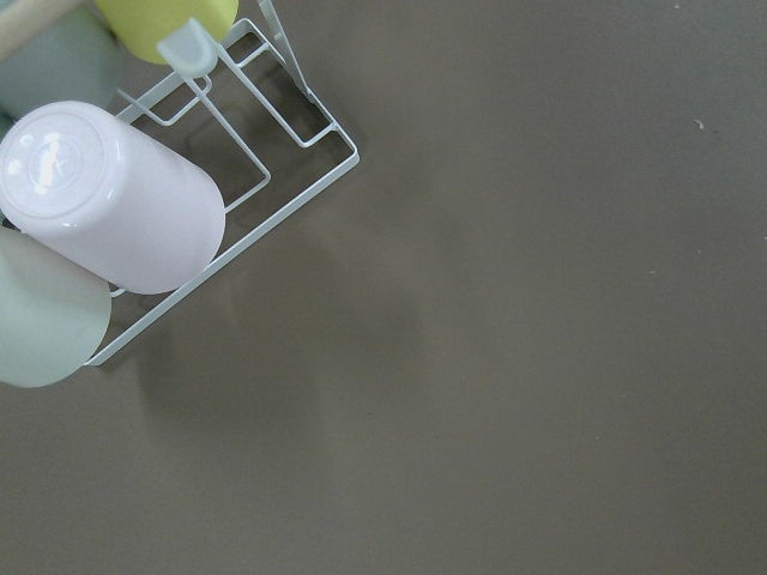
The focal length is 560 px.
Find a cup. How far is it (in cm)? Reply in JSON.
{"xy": [94, 188], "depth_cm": 21.2}
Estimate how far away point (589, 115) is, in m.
0.373
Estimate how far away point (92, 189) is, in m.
0.212
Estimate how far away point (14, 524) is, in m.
0.357
